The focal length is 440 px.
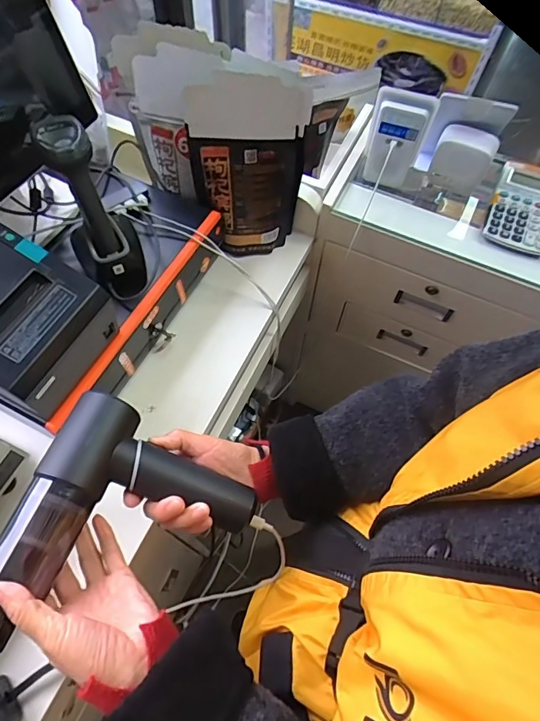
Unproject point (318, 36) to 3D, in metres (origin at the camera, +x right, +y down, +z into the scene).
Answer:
(0.183, -1.230, 1.670)

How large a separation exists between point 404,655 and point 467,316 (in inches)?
26.35

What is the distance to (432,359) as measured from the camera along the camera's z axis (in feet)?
3.034

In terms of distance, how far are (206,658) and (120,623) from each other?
72mm

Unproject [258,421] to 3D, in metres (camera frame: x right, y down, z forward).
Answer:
(-0.034, 0.174, 1.247)

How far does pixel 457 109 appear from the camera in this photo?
2.082 feet

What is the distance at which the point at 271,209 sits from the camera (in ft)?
2.295

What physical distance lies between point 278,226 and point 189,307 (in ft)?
0.658

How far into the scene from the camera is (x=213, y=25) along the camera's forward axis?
1.263 metres

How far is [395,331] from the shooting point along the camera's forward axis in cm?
90.8

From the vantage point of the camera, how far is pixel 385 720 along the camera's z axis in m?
0.222

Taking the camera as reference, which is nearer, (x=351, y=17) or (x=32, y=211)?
(x=32, y=211)

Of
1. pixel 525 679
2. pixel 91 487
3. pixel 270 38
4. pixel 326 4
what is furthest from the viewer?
pixel 270 38

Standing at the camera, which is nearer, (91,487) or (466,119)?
(91,487)

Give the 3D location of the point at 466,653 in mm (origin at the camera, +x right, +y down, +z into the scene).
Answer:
(85, 126, 190)

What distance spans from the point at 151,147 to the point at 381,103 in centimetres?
34.5

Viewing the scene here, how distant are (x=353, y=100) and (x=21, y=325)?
747 millimetres

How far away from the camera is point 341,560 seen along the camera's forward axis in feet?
1.353

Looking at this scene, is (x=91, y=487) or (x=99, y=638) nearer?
(x=99, y=638)

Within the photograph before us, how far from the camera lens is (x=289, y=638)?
15.50 inches

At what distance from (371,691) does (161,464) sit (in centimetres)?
24.0

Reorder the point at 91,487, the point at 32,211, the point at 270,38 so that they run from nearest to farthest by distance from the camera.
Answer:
the point at 91,487 < the point at 32,211 < the point at 270,38

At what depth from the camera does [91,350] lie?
0.533 m
